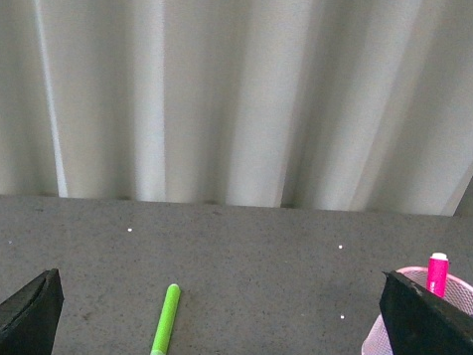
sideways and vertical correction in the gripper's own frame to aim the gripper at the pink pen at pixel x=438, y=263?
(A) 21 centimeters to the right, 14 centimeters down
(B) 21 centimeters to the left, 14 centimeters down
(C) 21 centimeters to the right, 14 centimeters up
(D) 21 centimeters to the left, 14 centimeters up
A
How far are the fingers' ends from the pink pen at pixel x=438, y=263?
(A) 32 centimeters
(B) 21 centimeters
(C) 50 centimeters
A
